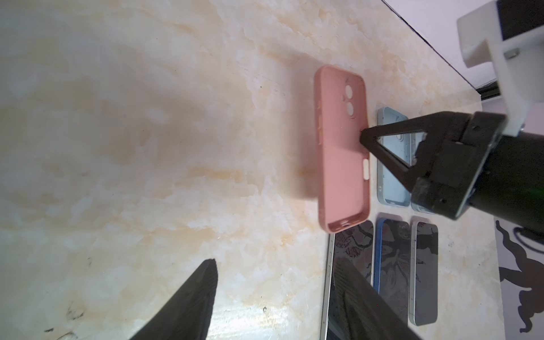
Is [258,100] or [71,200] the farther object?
[258,100]

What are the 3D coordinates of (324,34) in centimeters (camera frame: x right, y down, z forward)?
(7.2, -17.2, 27.3)

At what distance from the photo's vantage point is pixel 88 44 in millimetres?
145

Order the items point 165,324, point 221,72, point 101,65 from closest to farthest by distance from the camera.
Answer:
point 165,324 → point 101,65 → point 221,72

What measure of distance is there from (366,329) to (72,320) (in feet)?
0.59

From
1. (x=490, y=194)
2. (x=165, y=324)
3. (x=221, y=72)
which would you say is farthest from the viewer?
(x=221, y=72)

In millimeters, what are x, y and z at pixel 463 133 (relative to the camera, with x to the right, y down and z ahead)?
(129, -19, 129)

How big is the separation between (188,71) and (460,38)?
220 millimetres

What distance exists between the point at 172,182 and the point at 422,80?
501 mm

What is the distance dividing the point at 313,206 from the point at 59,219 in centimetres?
21.8

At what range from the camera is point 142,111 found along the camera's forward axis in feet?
0.51

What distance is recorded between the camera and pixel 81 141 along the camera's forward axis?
137mm

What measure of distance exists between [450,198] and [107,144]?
0.24 meters

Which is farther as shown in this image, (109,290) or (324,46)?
(324,46)

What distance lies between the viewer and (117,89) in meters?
0.15

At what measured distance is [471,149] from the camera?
0.384ft

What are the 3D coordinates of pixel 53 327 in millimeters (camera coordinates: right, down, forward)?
(-140, 98, 121)

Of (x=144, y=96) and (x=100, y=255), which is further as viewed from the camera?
(x=144, y=96)

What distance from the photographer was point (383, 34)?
351 mm

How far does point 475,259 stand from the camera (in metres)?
0.43

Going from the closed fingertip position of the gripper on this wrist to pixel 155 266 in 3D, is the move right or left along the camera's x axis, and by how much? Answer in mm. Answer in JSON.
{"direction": "left", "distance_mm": 93}

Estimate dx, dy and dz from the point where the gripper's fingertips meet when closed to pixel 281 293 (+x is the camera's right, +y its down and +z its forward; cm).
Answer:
(0.7, 7.7, 10.2)

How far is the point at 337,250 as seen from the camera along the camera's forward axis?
0.760ft

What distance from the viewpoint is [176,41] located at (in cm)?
17.5

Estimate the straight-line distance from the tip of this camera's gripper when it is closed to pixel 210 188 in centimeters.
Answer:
10.4

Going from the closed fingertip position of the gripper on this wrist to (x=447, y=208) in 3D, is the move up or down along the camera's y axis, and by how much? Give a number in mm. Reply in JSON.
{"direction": "up", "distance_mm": 22}

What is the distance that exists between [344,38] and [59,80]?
0.33m
